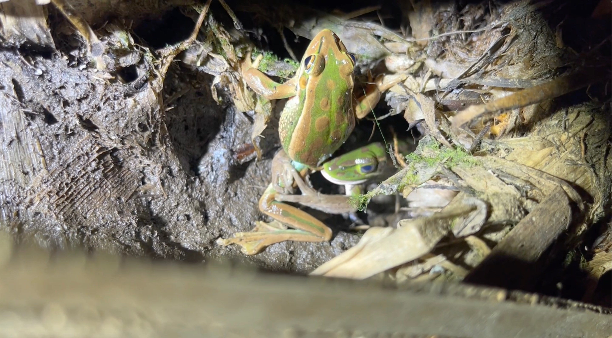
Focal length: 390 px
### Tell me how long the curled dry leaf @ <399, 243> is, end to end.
80 millimetres

